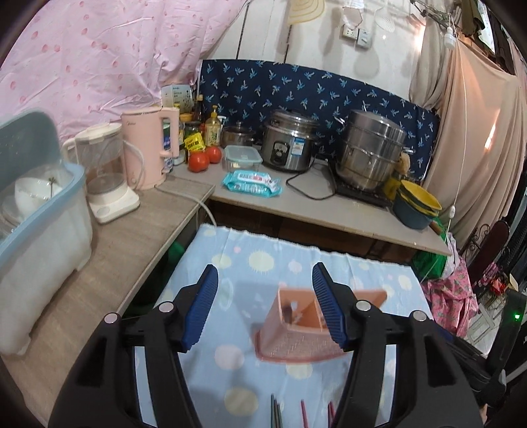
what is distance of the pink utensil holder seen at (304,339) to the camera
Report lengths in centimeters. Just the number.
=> 21.6
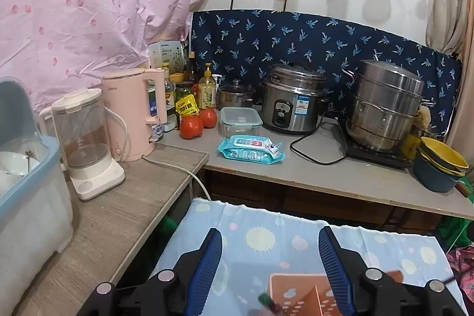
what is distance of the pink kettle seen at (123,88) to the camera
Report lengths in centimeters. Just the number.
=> 44.1
